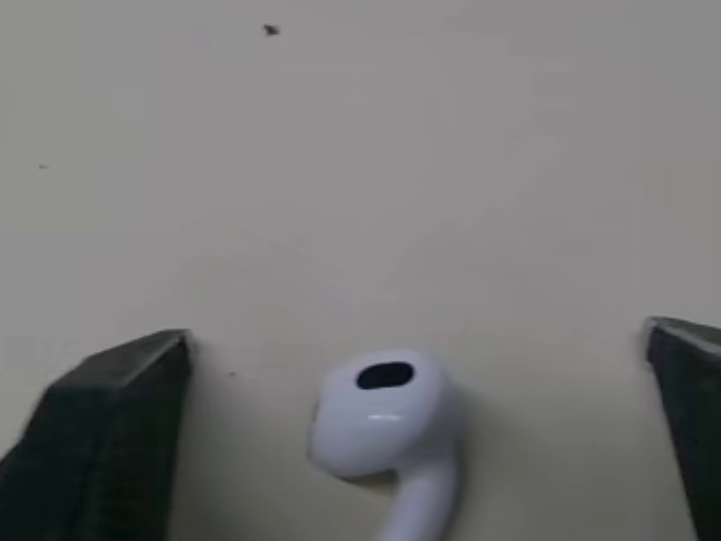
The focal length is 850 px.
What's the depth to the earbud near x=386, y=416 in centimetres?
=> around 9.1 cm
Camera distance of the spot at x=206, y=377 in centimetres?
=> around 10.0 cm
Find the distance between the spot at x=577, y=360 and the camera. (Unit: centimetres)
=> around 10.2 cm
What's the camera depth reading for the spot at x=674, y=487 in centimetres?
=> around 9.6 cm
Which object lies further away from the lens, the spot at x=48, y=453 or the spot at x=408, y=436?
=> the spot at x=408, y=436
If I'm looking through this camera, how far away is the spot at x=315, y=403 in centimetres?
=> around 9.8 cm
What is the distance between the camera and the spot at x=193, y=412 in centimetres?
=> around 9.8 cm
